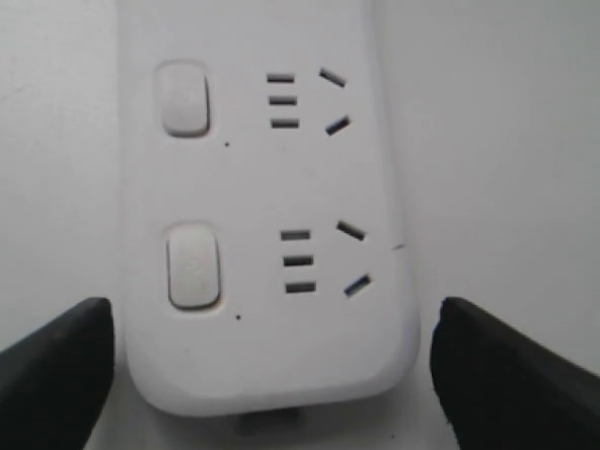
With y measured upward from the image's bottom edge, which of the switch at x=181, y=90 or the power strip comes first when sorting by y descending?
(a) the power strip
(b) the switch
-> (b) the switch
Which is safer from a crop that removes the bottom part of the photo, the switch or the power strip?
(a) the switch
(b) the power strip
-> (a) the switch
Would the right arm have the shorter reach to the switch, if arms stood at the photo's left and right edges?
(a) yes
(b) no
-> (b) no
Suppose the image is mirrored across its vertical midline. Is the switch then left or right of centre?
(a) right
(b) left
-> (a) right
